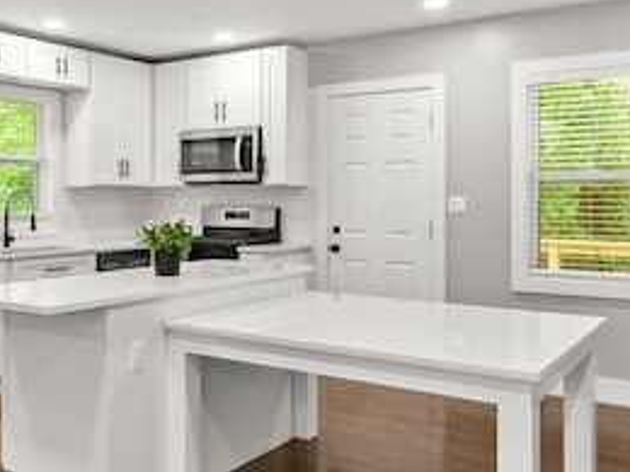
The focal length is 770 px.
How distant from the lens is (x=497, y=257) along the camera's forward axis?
5141 mm

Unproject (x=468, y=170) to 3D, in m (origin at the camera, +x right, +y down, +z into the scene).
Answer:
(0.98, -0.44, 5.22)

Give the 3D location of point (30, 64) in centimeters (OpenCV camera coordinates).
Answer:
(-198, -120, 506)

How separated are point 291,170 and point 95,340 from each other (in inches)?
120

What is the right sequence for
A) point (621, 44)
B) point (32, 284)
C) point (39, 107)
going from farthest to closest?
point (39, 107), point (621, 44), point (32, 284)

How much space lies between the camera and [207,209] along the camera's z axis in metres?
6.22

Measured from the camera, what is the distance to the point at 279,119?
559 cm

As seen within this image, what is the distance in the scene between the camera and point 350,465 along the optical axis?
361 centimetres

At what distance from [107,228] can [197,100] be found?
4.33 ft

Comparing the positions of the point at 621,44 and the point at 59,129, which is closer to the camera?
the point at 621,44

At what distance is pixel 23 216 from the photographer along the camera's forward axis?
5462mm

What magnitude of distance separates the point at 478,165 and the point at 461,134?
0.24 m

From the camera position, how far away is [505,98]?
5.07 m

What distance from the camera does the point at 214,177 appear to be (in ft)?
18.9

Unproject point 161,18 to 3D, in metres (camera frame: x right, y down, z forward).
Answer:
(-1.01, -1.42, 4.85)

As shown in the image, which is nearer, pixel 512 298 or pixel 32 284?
pixel 32 284

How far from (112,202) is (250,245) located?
1.39 meters

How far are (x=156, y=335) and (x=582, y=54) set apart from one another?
3.24 metres

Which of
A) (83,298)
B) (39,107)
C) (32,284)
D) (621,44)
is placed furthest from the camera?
(39,107)

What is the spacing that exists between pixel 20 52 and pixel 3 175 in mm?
925

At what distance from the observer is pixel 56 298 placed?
105 inches

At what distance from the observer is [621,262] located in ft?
15.9

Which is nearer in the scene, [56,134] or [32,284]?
[32,284]
